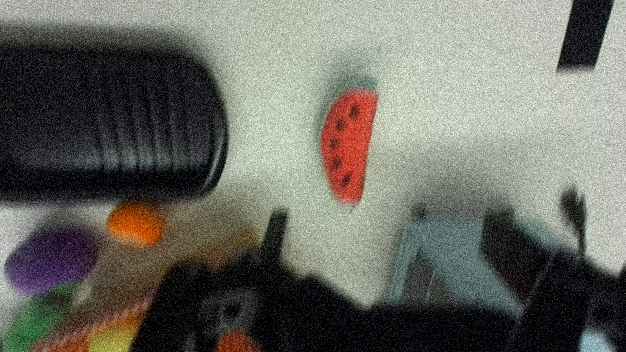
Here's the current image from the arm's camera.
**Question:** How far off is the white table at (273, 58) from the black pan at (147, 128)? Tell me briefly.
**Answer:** Looks like 15.0 centimeters.

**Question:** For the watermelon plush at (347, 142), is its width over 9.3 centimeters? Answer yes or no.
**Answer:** No

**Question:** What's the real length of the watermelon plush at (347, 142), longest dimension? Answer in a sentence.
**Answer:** It measures roughly 12.9 centimeters.

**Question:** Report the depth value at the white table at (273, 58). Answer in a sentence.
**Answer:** It's about 36.8 centimeters away.

